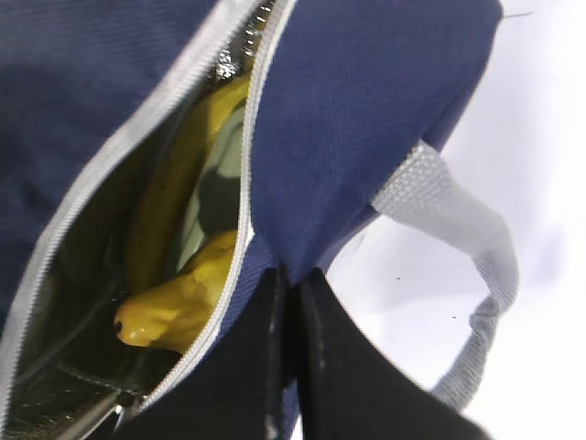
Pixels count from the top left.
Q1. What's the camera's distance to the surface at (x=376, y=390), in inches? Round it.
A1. I'd say 3 inches.

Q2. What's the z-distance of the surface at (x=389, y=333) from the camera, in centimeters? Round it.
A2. 35 centimeters or so.

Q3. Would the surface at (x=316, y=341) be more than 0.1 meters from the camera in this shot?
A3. no

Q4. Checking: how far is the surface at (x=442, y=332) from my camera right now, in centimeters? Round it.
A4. Looks like 35 centimeters.

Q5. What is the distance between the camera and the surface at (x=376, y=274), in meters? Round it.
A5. Maybe 0.35 meters.

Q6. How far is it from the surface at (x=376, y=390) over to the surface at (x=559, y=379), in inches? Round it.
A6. It comes to 14 inches.

